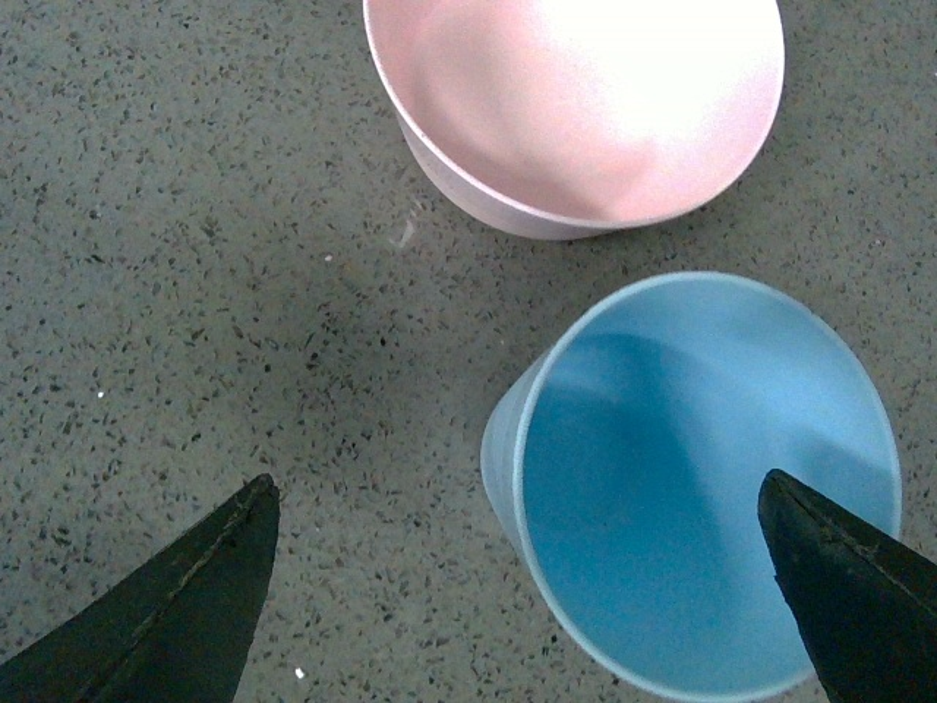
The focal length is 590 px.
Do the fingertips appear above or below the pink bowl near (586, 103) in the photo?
Below
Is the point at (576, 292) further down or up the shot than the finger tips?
Up
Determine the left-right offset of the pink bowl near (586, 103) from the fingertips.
Right by 31mm
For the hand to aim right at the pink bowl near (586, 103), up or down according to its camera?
Up
